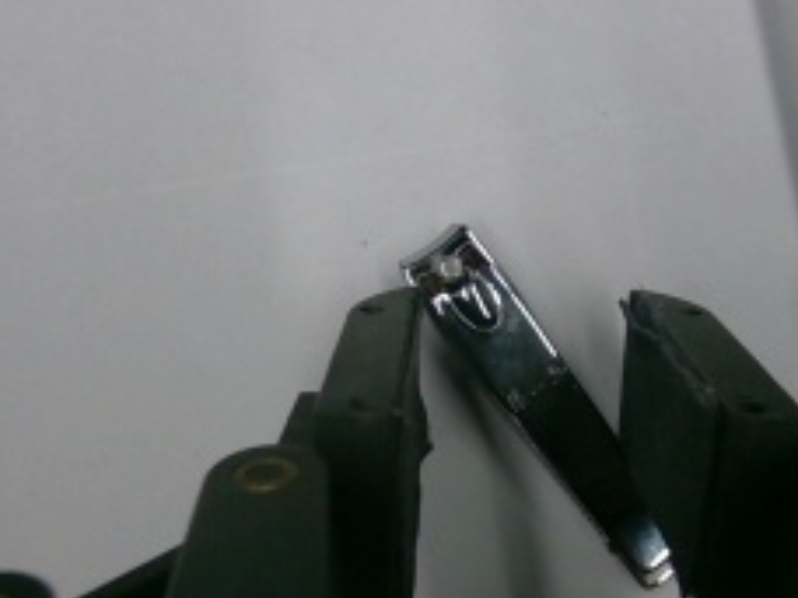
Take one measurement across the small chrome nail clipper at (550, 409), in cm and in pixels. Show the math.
Real size ≈ 1.0 cm
Edges: (522, 431), (580, 386)
Apparent size = √((580 - 522)² + (431 - 386)²) = 73 px
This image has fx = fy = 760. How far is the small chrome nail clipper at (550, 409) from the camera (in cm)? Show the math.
Depth = focal length × real size / apparent size = 760 × 1.0 / 73 = 10.4 cm
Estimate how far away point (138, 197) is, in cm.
11.8
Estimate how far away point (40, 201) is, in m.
0.12
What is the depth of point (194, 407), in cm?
11.3
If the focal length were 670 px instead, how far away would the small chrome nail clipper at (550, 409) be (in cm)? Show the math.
Depth = focal length × real size / apparent size = 670 × 1.0 / 73 = 9.2 cm
